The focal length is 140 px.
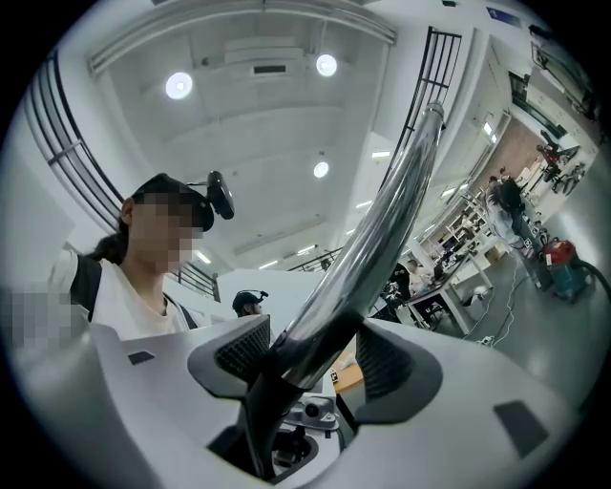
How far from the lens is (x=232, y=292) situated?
3899 millimetres

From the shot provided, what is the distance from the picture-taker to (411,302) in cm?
191.6

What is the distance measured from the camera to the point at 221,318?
126.51 inches

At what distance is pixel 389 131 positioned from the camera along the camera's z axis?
10.249 feet

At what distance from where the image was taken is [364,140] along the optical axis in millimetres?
4000

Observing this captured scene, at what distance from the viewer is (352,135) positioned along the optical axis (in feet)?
13.317
